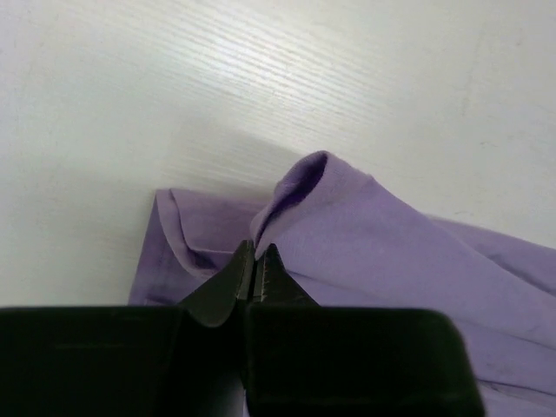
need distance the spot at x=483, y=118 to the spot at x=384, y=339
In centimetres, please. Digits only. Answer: 27.3
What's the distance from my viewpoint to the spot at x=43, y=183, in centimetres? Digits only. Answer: 20.2
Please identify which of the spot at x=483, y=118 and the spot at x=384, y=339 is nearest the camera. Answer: spot at x=384, y=339
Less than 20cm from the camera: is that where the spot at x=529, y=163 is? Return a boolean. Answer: false
